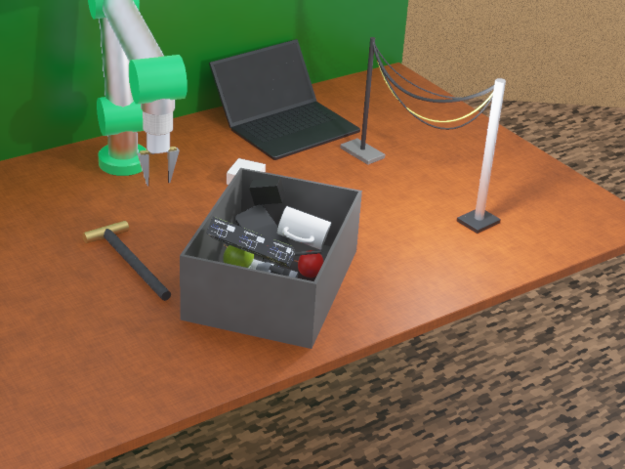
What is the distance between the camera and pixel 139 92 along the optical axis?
2.565 metres

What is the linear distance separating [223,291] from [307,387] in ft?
4.551

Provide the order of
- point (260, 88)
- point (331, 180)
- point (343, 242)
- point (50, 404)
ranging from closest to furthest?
point (50, 404), point (343, 242), point (331, 180), point (260, 88)

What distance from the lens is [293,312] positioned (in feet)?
8.075

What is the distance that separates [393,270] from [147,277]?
0.576m

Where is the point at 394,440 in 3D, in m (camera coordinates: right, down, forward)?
(0.253, 0.637, 3.622)

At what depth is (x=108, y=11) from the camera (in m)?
2.812

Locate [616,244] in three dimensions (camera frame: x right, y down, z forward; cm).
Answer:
(75.9, 2.6, 291.5)

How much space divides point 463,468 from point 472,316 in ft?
2.562

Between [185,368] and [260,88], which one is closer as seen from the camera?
[185,368]

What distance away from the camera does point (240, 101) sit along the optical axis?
130.75 inches

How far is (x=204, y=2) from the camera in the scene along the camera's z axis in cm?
321.6

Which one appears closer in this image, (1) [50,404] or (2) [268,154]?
(1) [50,404]

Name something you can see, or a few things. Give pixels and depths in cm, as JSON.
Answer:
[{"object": "laptop", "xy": [275, 102], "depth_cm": 338.5}, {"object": "hammer", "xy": [127, 254], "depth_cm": 271.7}]

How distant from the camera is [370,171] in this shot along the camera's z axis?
3.154m

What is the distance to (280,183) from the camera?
107.39 inches

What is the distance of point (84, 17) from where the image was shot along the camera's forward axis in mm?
3025

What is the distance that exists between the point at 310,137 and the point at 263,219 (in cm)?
60.8
